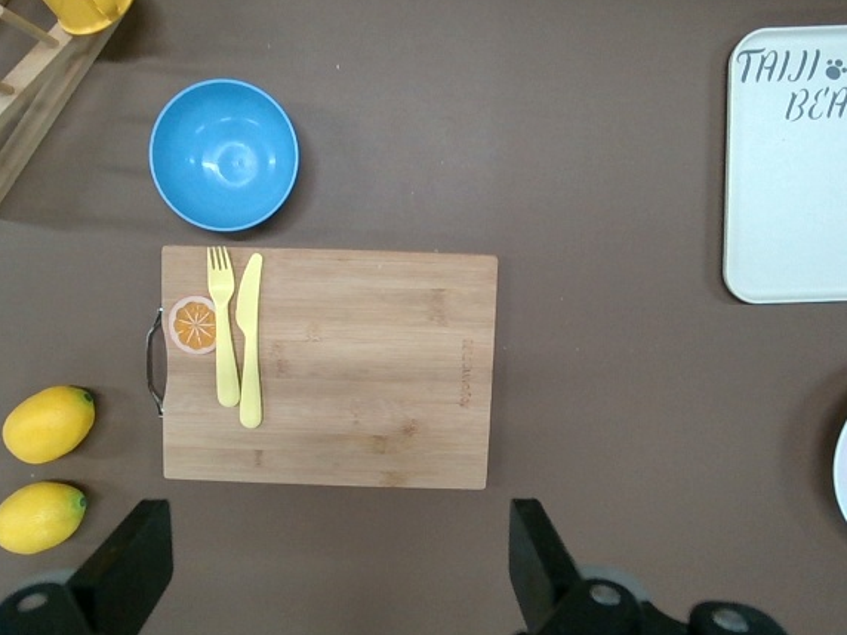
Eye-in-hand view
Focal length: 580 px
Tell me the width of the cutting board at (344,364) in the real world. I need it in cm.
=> 32.4
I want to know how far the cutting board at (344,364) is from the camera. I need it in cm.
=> 57.0
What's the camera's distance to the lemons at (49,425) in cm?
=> 53.9
